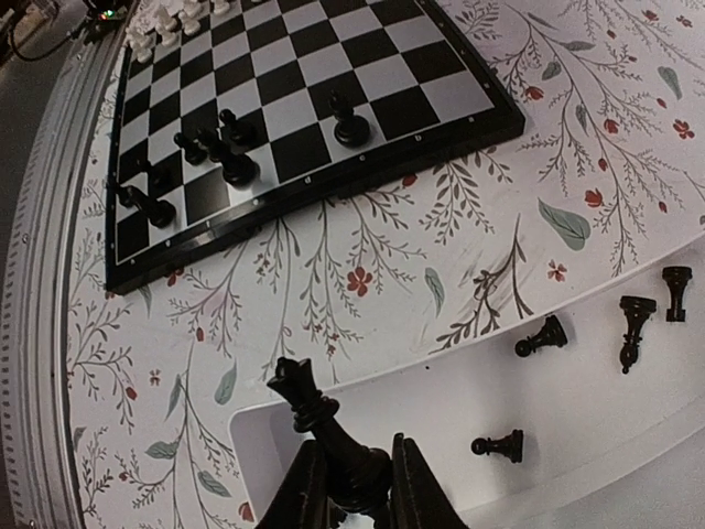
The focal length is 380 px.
Distance from the spot at pixel (277, 223) to the spot at pixel (96, 150)? Measure in centimetres. 22.8
Tell me how far into the scene the spot at pixel (294, 192) sits, measured from the camera. Measure in centimetres. 19.8
The spot at pixel (419, 200) — depth? Measure in centimetres. 19.9
Judging from the image, how far is the spot at pixel (550, 109) from the spot at pixel (294, 192)? Measure in centimetres. 16.2
